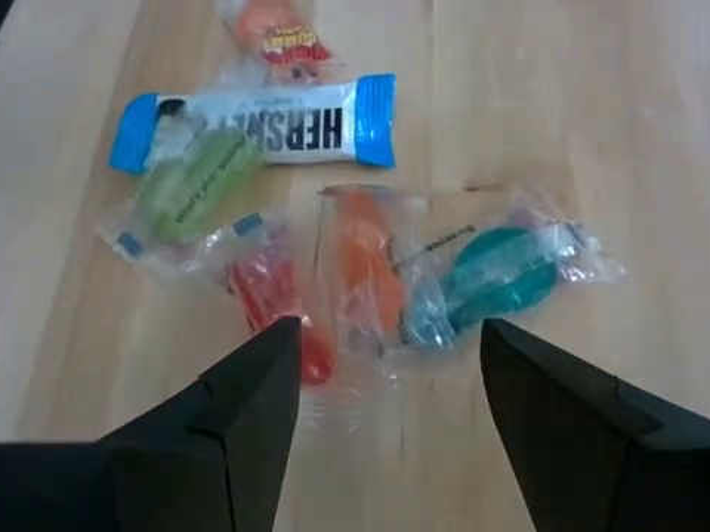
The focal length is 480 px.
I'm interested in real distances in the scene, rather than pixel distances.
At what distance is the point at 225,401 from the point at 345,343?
70 millimetres

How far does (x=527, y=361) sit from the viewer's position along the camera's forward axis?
85 mm

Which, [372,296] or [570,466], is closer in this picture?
[570,466]

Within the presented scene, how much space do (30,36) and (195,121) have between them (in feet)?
0.35

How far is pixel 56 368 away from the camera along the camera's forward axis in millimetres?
143

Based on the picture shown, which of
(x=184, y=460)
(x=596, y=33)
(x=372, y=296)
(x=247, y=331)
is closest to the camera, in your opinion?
(x=184, y=460)

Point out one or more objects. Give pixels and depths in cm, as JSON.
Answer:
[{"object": "orange candy", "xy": [364, 274], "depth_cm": 12.1}, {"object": "teal candy", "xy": [494, 278], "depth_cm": 12.7}, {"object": "red candy", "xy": [275, 302], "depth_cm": 13.0}]

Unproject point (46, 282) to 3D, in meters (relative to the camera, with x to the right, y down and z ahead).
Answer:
(-0.100, 0.005, 0.155)

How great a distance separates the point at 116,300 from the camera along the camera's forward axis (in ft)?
0.49

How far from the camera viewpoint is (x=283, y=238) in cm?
14.6

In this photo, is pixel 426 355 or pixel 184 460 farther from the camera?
pixel 426 355

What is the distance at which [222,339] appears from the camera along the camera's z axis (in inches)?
5.53

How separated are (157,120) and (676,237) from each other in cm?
16.9

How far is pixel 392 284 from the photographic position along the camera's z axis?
12.4cm

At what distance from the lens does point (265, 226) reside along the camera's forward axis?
0.485 feet

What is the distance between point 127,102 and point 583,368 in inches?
7.04

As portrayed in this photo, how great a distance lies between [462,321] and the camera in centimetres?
12.5

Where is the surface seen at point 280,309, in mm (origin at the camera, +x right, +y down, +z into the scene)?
(-20, 12, 131)
